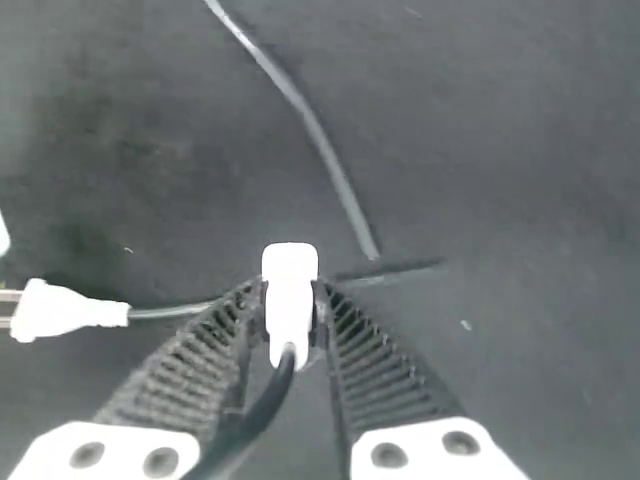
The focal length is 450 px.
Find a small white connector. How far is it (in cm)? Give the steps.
Pixel: (291, 276)
Edges: (284, 348), (291, 242)
Span in the image = √((291 − 284)² + (348 − 242)²) = 106 px
True span ≈ 3.0 cm
Depth = focal length × true span / span in the image = 450 × 3.0 / 106 = 12.7 cm
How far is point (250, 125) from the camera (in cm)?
16.8
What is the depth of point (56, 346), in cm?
19.4
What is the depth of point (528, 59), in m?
0.161
